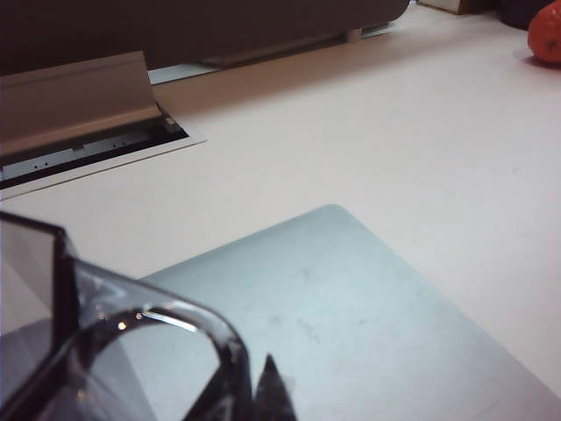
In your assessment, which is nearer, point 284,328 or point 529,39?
point 284,328

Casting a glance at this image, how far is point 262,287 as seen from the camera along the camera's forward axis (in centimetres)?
20.8

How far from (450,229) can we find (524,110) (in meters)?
0.228

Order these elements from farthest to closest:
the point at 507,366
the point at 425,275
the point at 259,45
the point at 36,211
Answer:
the point at 259,45
the point at 36,211
the point at 425,275
the point at 507,366

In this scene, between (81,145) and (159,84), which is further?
(159,84)

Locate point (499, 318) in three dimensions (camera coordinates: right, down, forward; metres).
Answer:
(0.115, 0.058, 0.218)

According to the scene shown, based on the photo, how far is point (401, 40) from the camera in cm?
60.1

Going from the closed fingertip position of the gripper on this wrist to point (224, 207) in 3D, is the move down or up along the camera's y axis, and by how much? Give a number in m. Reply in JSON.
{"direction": "up", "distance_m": 0.041}

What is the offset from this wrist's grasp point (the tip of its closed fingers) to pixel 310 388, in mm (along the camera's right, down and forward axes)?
(19, 36, 72)

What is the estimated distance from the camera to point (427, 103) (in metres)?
0.432

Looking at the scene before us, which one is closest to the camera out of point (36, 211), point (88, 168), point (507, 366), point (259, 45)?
point (507, 366)

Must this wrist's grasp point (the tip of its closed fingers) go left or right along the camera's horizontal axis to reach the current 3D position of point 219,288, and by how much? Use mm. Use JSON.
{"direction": "left", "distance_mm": 27}

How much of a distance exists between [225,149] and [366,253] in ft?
0.603

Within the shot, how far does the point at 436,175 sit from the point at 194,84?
0.991 ft

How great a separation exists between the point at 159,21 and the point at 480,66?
0.398 meters

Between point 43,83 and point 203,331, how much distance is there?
1.036 ft

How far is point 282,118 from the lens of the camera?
0.405 metres

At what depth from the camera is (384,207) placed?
0.964 feet

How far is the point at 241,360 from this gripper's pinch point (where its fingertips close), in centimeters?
8.4

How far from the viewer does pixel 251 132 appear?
382 mm

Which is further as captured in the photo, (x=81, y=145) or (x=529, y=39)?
(x=529, y=39)

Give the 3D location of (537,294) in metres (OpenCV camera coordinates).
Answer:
(0.144, 0.048, 0.231)

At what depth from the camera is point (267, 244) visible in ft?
0.765

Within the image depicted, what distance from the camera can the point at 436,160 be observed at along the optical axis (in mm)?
344

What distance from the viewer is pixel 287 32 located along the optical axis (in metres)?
0.520

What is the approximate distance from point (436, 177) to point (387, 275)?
141 mm

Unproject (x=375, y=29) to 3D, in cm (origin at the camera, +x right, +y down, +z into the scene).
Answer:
(14.3, -29.7, 65.1)
